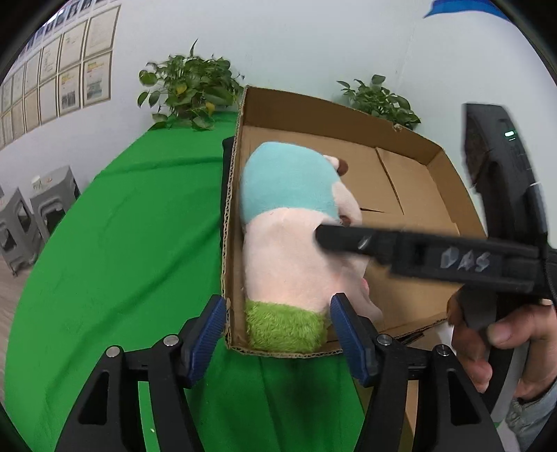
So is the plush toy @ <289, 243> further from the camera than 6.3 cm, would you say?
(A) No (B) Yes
B
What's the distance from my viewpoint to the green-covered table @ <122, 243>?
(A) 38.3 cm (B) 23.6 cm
B
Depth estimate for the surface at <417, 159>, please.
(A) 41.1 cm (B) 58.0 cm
A
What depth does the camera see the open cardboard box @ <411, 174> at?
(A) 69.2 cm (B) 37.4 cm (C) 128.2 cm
B
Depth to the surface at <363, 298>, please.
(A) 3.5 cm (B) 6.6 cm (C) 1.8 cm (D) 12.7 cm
D
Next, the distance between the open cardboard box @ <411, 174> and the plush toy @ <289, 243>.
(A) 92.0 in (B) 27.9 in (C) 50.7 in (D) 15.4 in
D
